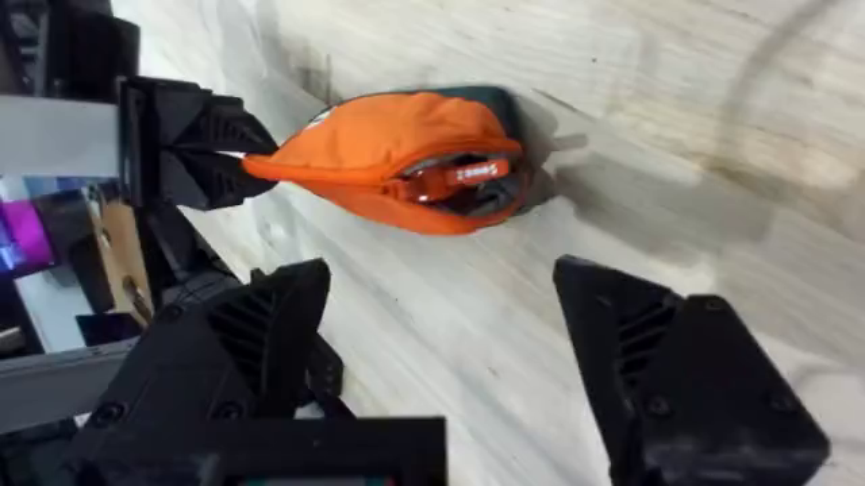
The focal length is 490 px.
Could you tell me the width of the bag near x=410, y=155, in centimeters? Around 8.2 cm
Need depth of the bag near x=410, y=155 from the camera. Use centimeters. Around 24.0 cm
